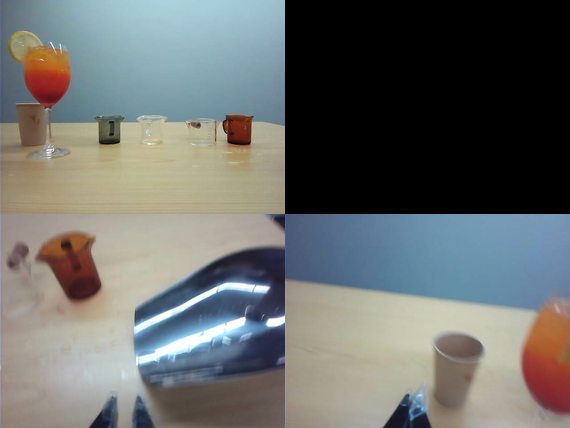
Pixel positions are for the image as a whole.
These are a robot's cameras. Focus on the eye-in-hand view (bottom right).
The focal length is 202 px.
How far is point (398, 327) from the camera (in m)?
0.508
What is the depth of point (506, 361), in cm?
43.4
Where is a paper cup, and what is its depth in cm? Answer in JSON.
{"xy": [458, 368], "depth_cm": 26.1}
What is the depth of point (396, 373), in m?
0.360
